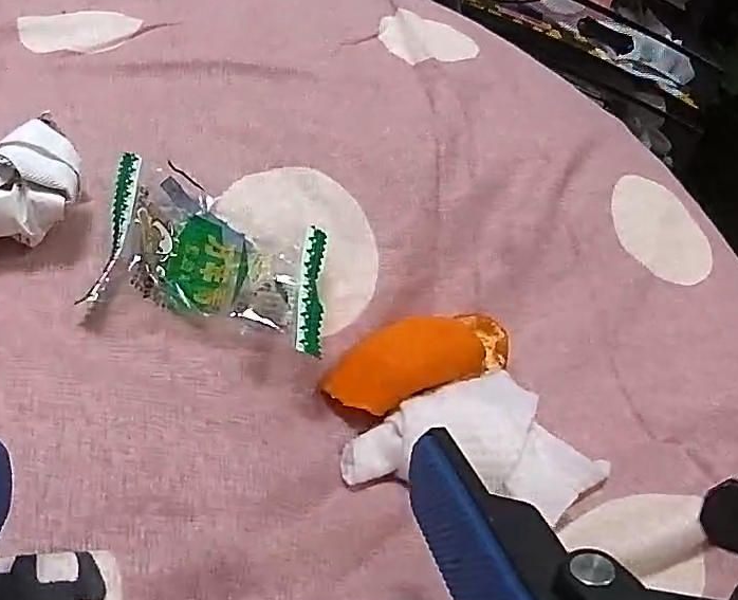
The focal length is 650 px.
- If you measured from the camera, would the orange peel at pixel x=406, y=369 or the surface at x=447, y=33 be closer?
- The orange peel at pixel x=406, y=369.
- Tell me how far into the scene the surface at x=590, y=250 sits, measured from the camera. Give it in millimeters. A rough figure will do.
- 293 millimetres.
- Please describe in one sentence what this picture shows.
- A blue and black gripper reaches over a pink cloth with pale spots, on which lie a piece of orange peel, crumpled white tissues and a clear and green plastic wrapper.
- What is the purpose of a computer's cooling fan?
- It moves air through the computer to carry heat away from its components.
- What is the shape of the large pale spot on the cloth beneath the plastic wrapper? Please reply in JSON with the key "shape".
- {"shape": "round"}
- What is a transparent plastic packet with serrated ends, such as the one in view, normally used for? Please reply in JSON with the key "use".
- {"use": "packaging a small item, such as a snack"}
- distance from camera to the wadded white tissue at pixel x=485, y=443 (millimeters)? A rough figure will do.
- 214 millimetres.
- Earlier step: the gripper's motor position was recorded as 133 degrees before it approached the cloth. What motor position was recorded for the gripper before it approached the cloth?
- 133 degrees
